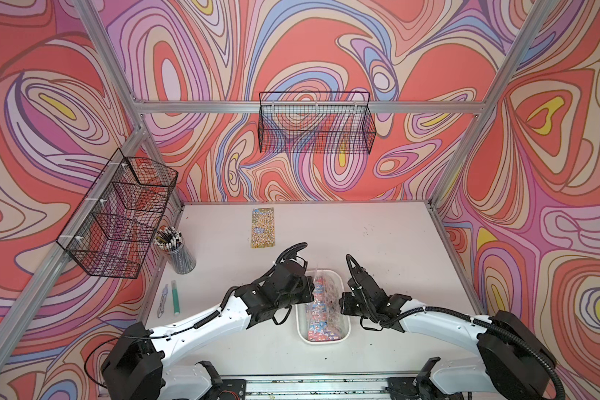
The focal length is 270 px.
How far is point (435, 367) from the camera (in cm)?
65.0
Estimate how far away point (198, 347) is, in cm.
48.0
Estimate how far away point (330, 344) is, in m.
0.82
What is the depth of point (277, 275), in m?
0.59
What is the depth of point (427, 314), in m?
0.56
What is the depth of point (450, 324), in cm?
51.2
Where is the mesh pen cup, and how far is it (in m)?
(183, 265), 0.960 m
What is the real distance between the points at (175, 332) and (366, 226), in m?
0.88
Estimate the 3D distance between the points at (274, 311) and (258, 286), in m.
0.07
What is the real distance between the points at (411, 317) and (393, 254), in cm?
50.6
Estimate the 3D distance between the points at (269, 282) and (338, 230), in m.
0.58
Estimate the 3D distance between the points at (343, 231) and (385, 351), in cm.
47.5
